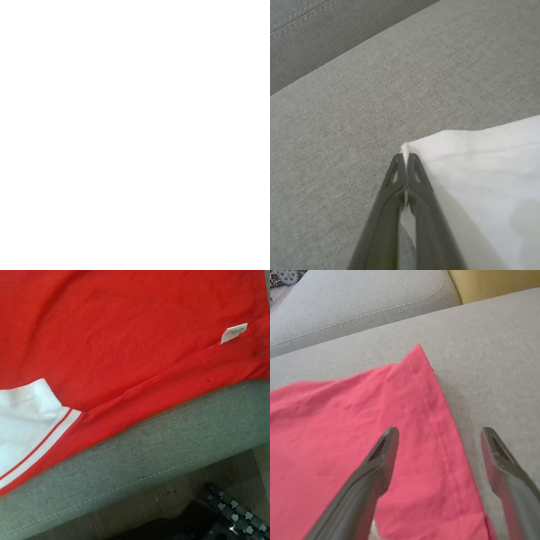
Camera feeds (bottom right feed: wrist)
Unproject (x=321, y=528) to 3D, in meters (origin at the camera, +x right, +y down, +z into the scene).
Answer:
(-0.024, 0.036, 0.063)

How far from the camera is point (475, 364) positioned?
219mm

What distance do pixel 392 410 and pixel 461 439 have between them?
0.069 metres

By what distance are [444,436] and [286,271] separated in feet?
9.567

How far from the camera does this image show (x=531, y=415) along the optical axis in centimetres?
16.1

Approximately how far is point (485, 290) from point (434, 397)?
363 millimetres

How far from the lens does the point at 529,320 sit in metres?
0.247

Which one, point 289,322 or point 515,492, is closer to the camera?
point 515,492

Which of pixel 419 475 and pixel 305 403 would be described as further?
pixel 305 403

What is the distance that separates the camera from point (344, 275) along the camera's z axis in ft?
2.114

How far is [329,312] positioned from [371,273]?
0.554 feet

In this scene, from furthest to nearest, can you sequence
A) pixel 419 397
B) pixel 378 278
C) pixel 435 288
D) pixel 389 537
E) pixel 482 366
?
1. pixel 378 278
2. pixel 435 288
3. pixel 482 366
4. pixel 419 397
5. pixel 389 537

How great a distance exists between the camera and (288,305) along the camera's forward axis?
657mm

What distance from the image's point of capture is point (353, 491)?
0.243ft

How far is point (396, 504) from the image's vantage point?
0.146 m

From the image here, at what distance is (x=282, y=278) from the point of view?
2.414 metres

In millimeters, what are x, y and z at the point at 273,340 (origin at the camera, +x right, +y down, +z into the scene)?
(-325, -159, 577)

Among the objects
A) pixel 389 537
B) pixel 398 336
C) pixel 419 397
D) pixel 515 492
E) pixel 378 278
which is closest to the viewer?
pixel 515 492

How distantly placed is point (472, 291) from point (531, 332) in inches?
10.71

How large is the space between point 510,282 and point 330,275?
21.56 inches

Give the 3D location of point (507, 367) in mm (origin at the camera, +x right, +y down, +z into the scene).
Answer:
(104, -39, 203)

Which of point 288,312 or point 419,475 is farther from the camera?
point 288,312

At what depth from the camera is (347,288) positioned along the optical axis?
57.8 cm
